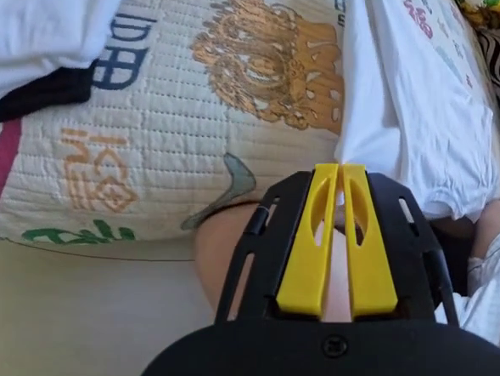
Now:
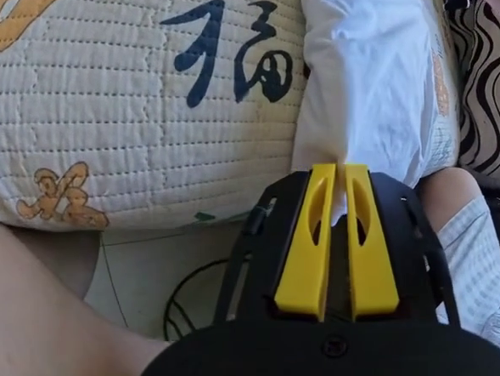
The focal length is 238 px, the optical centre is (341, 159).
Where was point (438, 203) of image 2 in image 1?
[488, 225]
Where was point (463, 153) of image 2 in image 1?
out of view
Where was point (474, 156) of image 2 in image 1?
out of view
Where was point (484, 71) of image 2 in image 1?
out of view
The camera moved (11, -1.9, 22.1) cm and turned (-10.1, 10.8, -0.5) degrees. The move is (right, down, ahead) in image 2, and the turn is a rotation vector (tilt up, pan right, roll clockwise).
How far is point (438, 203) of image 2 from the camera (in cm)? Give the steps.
Same point in image 1: (488, 225)
Lens distortion: too large to triangulate
Estimated depth ≈ 47.4 cm
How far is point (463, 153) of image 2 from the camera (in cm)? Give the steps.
Same point in image 1: out of view, so can't triangulate
Estimated depth ≈ 66.6 cm
